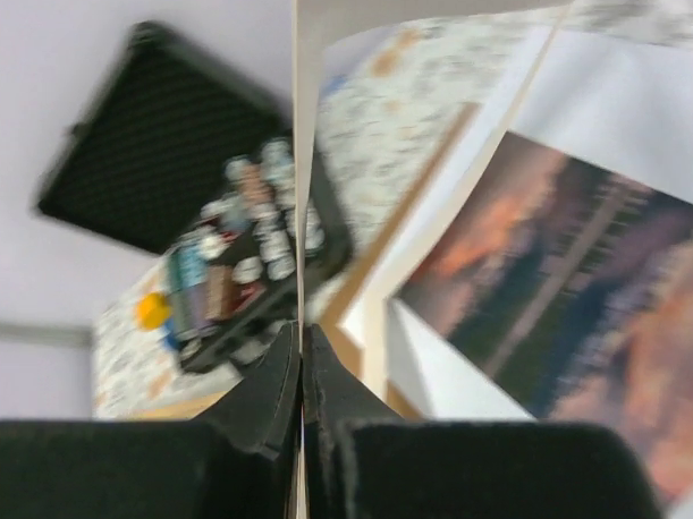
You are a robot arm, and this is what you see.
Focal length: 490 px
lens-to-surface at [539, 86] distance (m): 0.482
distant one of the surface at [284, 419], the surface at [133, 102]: surface at [133, 102]
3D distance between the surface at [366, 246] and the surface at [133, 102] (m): 0.324
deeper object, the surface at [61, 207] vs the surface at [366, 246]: surface at [61, 207]
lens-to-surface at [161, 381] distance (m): 0.817
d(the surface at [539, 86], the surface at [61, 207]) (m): 0.620
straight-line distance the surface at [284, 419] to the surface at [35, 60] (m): 0.625
